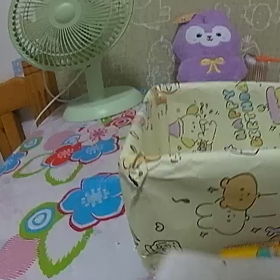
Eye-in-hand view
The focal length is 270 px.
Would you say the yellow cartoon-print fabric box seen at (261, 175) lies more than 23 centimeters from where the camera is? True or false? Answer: False.
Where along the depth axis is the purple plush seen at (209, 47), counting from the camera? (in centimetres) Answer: 51.1 centimeters.
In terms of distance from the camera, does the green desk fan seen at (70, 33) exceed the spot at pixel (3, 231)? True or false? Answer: True.
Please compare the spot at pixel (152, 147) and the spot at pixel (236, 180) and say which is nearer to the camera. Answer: The spot at pixel (236, 180).
